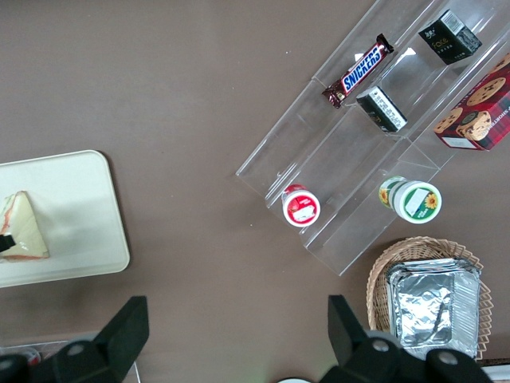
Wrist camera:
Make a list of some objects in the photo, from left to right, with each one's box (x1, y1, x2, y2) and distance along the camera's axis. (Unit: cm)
white tray: [0, 150, 130, 287], 63.3 cm
clear plastic tray: [237, 0, 510, 274], 60.6 cm
chocolate candy bar: [322, 34, 394, 108], 50.3 cm
small black box: [357, 86, 407, 132], 43.1 cm
wicker basket: [367, 237, 493, 360], 62.6 cm

